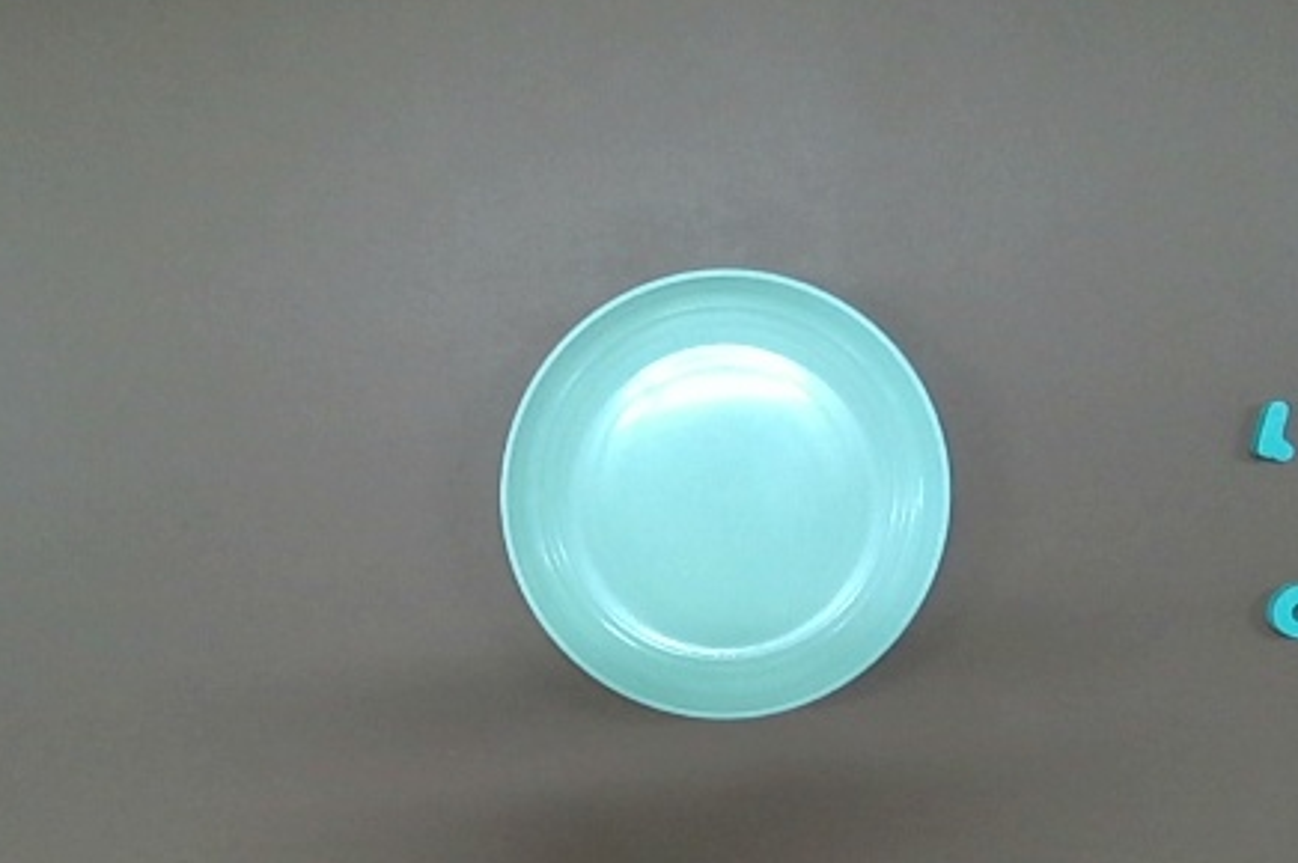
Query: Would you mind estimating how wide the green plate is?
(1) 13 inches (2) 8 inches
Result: 2
